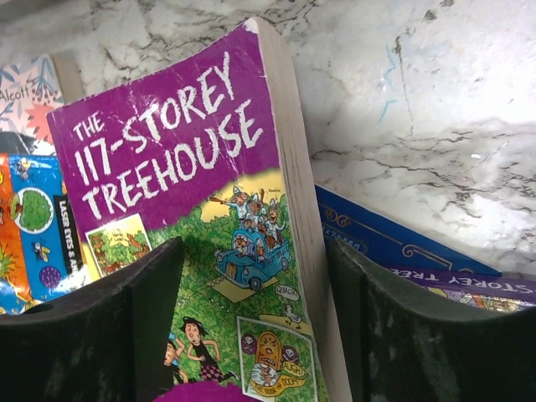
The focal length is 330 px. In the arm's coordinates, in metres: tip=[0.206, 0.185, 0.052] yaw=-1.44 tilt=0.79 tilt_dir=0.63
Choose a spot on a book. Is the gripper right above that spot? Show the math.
Book: pixel (188, 151)
Going straight down, the gripper lands at: (257, 246)
Offset right in the picture ≈ -0.021 m
Offset up in the picture ≈ 0.043 m
Picture right, in the arm's axes = (cos(yaw), sin(yaw)) = (cos(-1.44), sin(-1.44)) = (0.130, -0.991)
Picture up, in the arm's axes = (-sin(yaw), cos(yaw)) = (0.991, 0.130)
Move = offset right × picture right + offset up × picture up = -0.021 × (0.130, -0.991) + 0.043 × (0.991, 0.130) = (0.040, 0.026) m
Target = tip + move = (0.206, 0.185) + (0.040, 0.026) = (0.246, 0.211) m
Length of the move = √(0.040² + 0.026²) = 0.048 m
Lined up (within 0.02 m)? 0.048 ≥ 0.02, so no
